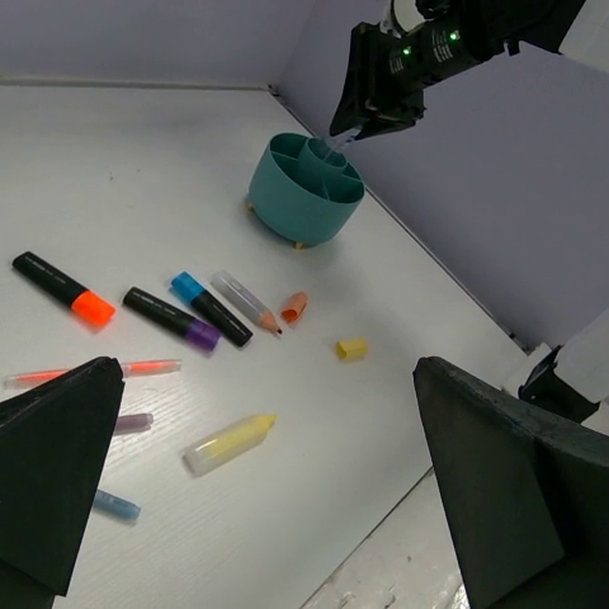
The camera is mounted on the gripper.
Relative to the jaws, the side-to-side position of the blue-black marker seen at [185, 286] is 10 cm to the left.
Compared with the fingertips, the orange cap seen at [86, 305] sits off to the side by 18 cm to the left.
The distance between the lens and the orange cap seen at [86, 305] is 47 cm.
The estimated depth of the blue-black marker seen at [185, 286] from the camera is 54 cm.
